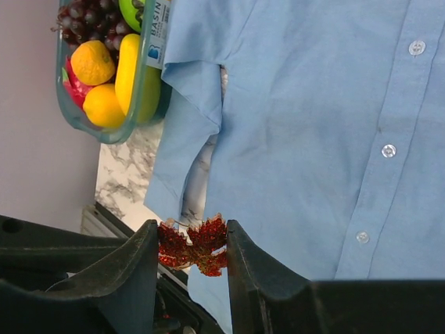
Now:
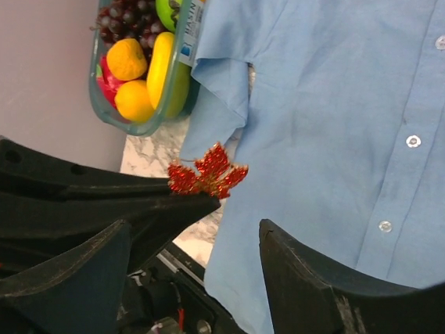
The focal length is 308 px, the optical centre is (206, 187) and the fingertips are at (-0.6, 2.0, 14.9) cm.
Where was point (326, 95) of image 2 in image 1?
[300, 101]
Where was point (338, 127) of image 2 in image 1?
[313, 135]
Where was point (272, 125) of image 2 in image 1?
[247, 132]
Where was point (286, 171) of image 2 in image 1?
[263, 179]
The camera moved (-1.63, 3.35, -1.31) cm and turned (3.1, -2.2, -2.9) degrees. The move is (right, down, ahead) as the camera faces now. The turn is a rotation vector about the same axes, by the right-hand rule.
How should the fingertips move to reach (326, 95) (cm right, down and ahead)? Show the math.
In image 1: (300, 101)
Lens distortion: small
With the camera's turn undone = (300, 101) rotated by (-3.1, 2.2, 2.9) degrees = (316, 123)
Parallax in y = 123 − 95 = 28 px
Pixels from centre = 123 − 187 = -64 px
Depth = (focal length × move down − pixels from centre × move ahead) / parallax = (308 × 3.35 − (-64) × (-1.31)) / 28 = (1031.8 − 83.84) / 28 = 947.96 / 28 = 33.9 cm
Right of the camera ≈ 13.3 cm
Down from the camera ≈ -10.2 cm
From the fingertips = (right, down, depth) − fingertips = (13.3, -10.2, 33.9) − (-0.6, 2.0, 14.9) = (13.9, -12.2, 19.0) cm
If I closed now, would that point be between the fingertips? no
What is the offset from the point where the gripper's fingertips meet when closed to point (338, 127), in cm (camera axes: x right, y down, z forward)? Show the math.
In image 1: (313, 135)
Lens distortion: small
With the camera's turn undone = (313, 135) rotated by (-3.1, 2.2, 2.9) degrees = (328, 157)
Parallax in y = 157 − 127 = 30 px
Pixels from centre = 157 − 187 = -30 px
Depth = (focal length × move down − pixels from centre × move ahead) / parallax = (308 × 3.35 − (-30) × (-1.31)) / 30 = (1031.8 − 39.3) / 30 = 992.5 / 30 = 33.1 cm
Right of the camera ≈ 14.3 cm
Down from the camera ≈ -6.4 cm
From the fingertips = (right, down, depth) − fingertips = (14.3, -6.4, 33.1) − (-0.6, 2.0, 14.9) = (14.9, -8.4, 18.2) cm
If I closed now, would that point be between the fingertips? no
